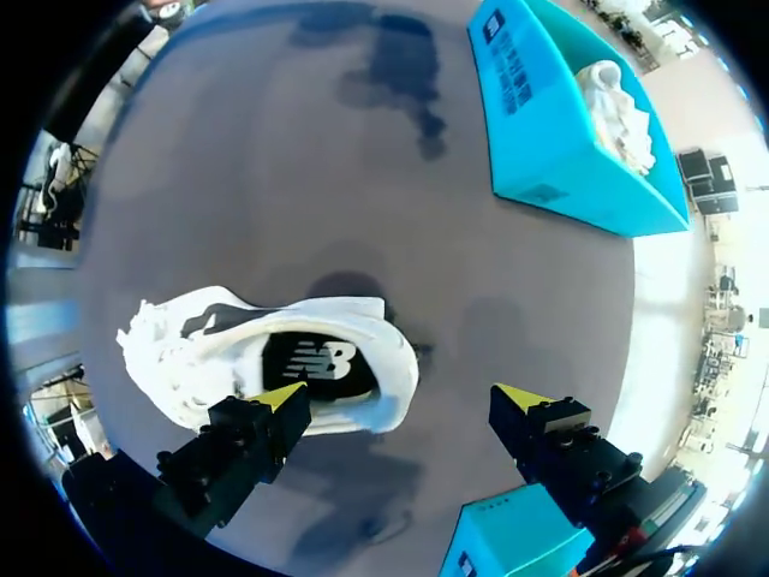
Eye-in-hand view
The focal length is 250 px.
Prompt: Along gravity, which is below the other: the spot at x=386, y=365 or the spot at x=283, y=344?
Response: spot at x=283, y=344

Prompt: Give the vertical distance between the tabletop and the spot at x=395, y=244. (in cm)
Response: 0.0

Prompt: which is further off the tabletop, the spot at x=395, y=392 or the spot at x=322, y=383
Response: spot at x=395, y=392

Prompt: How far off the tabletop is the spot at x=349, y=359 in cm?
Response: 4.6

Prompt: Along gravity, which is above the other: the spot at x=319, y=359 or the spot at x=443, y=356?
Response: spot at x=319, y=359

